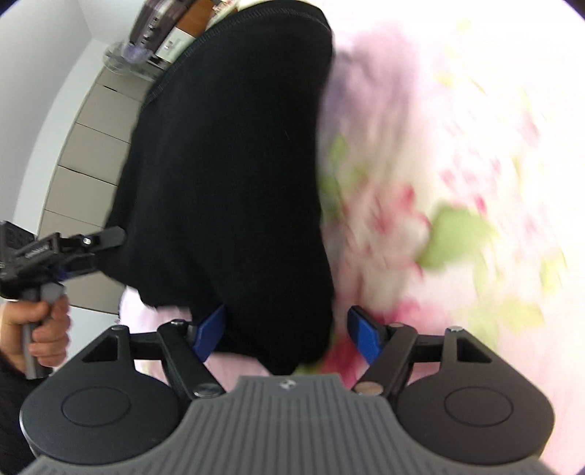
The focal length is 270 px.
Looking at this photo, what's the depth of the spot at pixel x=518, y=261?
9.5 cm.

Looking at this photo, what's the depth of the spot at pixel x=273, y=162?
12.4 cm.

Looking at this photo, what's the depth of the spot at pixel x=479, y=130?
12.3 cm.

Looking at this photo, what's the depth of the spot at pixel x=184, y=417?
4.7 cm.

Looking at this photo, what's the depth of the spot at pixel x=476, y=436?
3.5 cm.

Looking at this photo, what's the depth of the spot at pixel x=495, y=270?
10.3 cm.

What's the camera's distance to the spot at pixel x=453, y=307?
11.3 cm.

